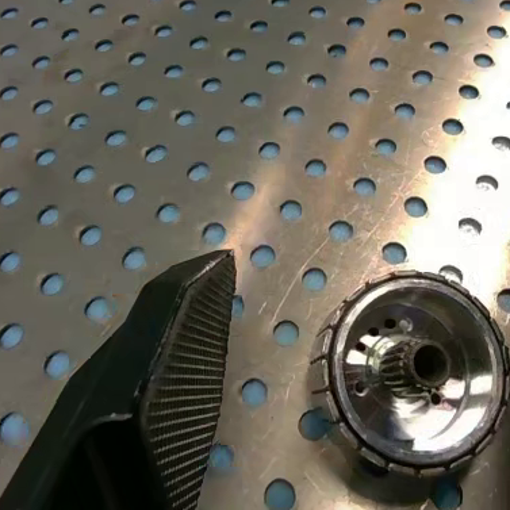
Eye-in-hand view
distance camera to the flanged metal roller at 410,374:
9.9 centimeters
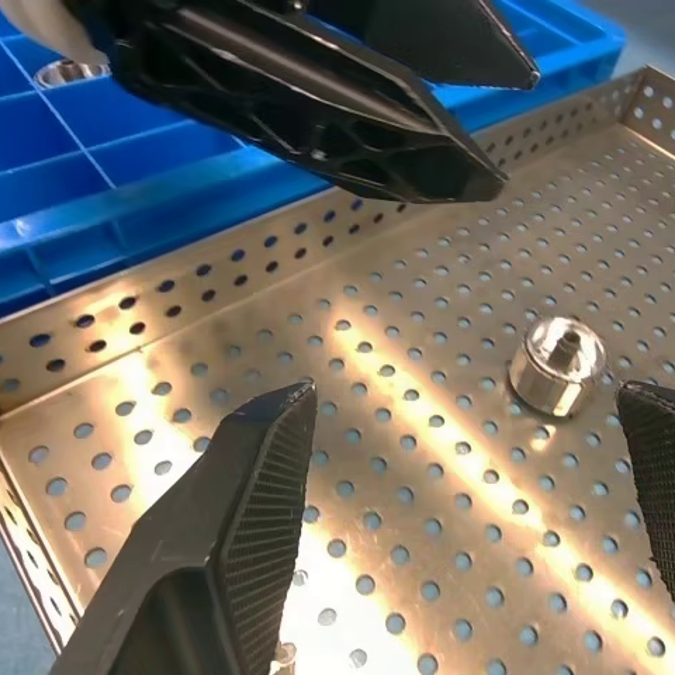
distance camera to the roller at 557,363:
22.4 centimeters
